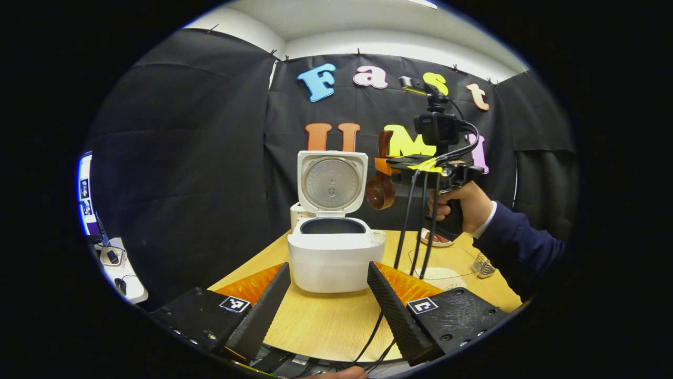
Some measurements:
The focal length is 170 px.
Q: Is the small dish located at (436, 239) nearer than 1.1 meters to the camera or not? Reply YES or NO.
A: YES
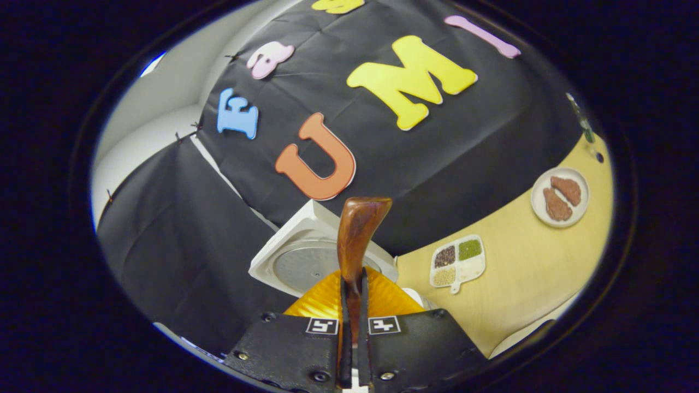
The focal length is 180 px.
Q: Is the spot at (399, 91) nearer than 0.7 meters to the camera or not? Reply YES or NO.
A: YES
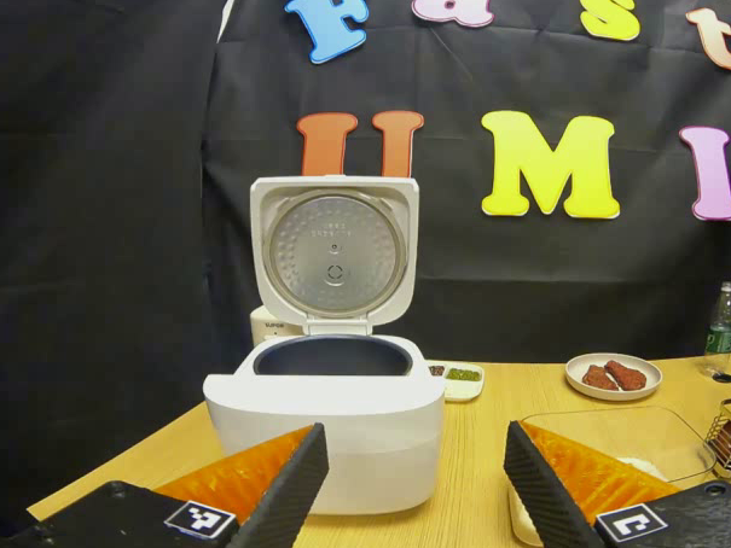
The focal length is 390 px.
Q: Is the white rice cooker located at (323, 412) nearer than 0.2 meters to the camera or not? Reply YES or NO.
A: NO
